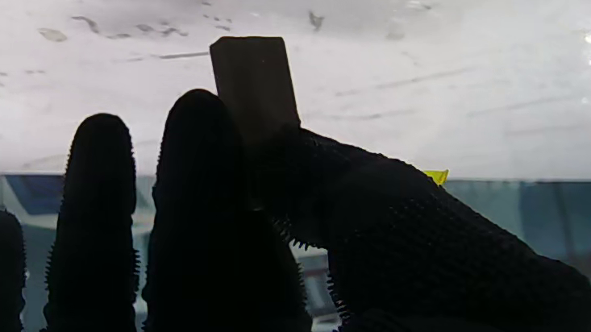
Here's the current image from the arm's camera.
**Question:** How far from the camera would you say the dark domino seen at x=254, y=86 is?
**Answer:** 0.113 metres

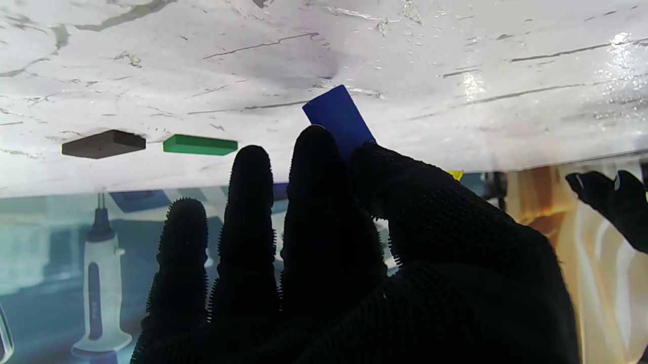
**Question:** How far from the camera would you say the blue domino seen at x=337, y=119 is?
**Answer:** 0.111 metres

